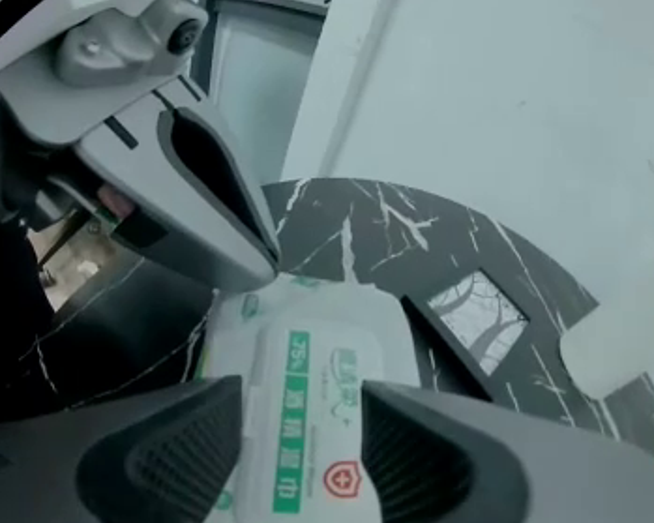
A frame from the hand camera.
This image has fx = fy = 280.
the depth at the wet wipes pack? (Unit: cm) Roughly is fine. Tell me briefly.
Answer: It's roughly 11 centimetres from the lens.
